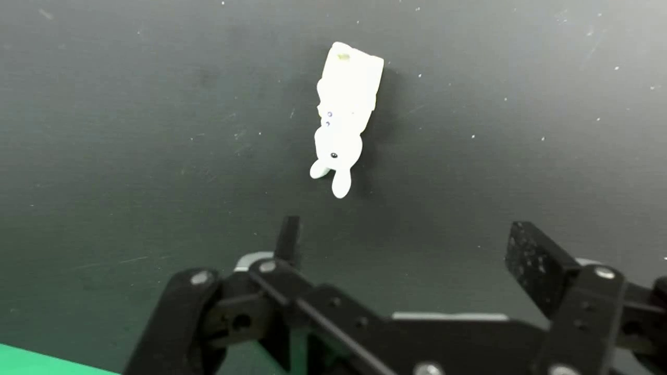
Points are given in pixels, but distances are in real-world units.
As the crow flies, the spot at pixel (413, 233) to the spot at pixel (171, 221) is 19.9 cm.
From the lens, the spot at pixel (282, 108) is about 27.2 cm away.
The depth at the spot at pixel (171, 221) is 31.9 cm.
